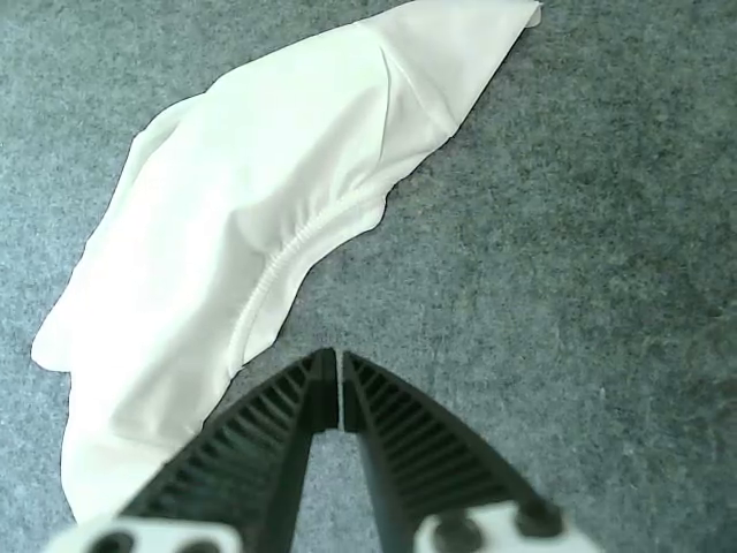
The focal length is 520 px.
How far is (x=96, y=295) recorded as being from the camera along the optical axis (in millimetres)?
273

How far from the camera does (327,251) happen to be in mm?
311

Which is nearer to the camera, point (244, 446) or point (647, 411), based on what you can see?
point (244, 446)

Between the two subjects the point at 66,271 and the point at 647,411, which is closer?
the point at 647,411

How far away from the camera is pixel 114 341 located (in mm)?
271

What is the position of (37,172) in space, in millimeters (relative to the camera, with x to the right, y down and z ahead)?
(-227, -72, 359)

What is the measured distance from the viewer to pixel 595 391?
27.7cm

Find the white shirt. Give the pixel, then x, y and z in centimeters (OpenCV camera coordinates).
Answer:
[253,220], at (-6.0, -3.0, 27.4)

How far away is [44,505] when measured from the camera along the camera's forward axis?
0.335 m

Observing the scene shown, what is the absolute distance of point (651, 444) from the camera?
0.883ft

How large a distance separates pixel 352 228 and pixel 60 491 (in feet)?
0.828

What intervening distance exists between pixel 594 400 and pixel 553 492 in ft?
0.175

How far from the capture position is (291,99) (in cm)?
27.3

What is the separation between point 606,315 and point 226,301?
0.675 ft

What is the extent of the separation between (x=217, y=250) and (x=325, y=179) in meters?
0.070

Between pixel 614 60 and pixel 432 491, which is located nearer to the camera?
pixel 432 491

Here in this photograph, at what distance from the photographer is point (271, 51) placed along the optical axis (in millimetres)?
332

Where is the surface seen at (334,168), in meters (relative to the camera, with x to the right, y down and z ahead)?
(-0.018, -0.060, 0.285)
